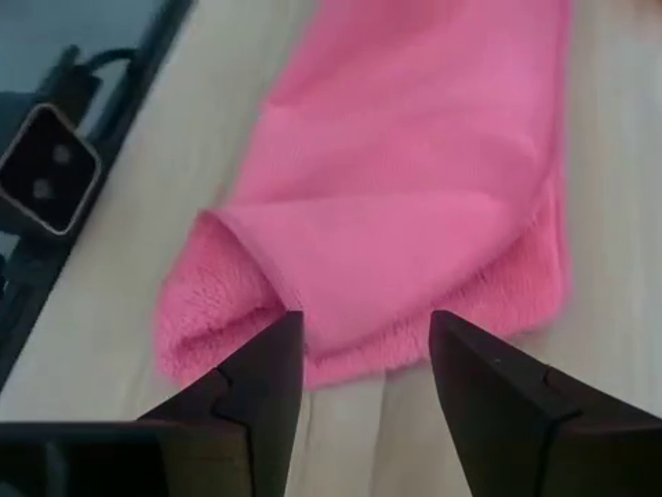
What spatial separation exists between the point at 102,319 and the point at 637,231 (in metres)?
0.24

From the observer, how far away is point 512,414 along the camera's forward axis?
69mm

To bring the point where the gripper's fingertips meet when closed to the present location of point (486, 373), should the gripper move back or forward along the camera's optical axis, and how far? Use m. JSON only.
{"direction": "back", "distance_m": 0.032}

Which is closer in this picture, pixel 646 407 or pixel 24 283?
pixel 646 407

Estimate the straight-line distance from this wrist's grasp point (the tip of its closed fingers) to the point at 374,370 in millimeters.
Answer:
72

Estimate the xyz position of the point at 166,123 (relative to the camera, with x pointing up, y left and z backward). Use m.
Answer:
(0.066, 0.087, -0.236)

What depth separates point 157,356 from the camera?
0.589 ft

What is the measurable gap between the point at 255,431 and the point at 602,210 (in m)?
0.20

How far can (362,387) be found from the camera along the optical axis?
0.17 m

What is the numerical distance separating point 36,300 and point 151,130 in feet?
0.33

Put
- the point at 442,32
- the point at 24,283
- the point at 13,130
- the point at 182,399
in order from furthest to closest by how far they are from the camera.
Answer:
1. the point at 442,32
2. the point at 24,283
3. the point at 13,130
4. the point at 182,399

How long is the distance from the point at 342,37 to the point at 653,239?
181 millimetres

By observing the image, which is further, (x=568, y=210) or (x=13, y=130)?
(x=568, y=210)

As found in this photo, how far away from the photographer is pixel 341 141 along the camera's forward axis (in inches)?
8.47

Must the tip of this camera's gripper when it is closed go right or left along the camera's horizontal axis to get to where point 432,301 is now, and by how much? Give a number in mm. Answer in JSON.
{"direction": "right", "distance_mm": 30}

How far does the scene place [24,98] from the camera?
0.17 m

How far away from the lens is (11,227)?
7.09 inches

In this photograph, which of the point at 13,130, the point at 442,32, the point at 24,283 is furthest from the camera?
the point at 442,32

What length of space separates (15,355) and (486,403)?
0.19 metres

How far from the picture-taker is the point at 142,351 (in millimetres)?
183

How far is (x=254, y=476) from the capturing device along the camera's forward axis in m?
0.06

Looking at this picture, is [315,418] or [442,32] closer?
[315,418]

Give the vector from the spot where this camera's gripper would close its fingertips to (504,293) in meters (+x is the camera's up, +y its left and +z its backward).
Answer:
(0.001, -0.060, -0.074)

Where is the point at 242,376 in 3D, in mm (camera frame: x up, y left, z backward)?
(-20, 14, -70)

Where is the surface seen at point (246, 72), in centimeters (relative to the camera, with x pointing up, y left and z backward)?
(9.9, 4.8, -25.1)

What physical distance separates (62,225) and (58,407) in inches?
2.96

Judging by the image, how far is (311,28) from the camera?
0.26 meters
